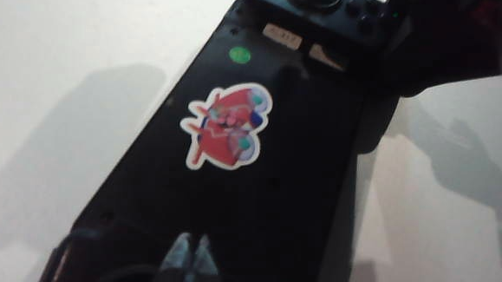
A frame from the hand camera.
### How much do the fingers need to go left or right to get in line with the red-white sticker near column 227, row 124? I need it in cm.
0.7 cm right.

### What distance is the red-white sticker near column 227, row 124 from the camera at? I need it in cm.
Approx. 15.9 cm.

